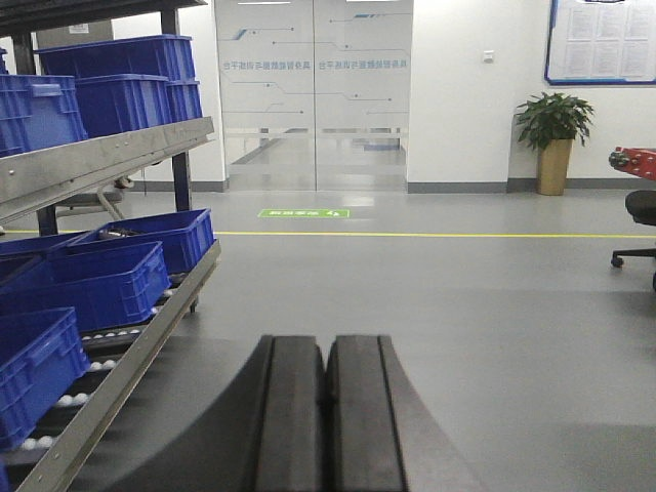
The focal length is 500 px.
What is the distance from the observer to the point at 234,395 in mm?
93

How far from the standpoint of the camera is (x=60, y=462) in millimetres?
943

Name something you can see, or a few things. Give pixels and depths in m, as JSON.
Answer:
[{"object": "metal roller rack", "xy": [103, 164], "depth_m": 1.165}]

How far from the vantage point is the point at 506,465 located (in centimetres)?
138.0

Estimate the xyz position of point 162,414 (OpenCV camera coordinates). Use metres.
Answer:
(-0.502, 0.606, 1.611)

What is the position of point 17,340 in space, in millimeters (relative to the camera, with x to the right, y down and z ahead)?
(-721, 278, 1204)

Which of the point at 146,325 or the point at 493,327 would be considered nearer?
the point at 146,325

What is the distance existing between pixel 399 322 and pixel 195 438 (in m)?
2.208

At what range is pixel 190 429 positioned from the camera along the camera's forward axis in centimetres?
8.5

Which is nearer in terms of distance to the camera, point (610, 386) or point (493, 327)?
point (610, 386)

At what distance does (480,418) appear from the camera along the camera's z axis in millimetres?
1575

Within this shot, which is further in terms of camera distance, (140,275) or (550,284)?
(550,284)

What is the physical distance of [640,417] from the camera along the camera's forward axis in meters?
1.569

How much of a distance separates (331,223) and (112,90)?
8.578 ft

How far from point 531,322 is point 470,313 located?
253 mm

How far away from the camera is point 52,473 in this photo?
91.6 centimetres

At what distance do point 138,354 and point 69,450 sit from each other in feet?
1.208

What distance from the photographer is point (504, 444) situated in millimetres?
1463
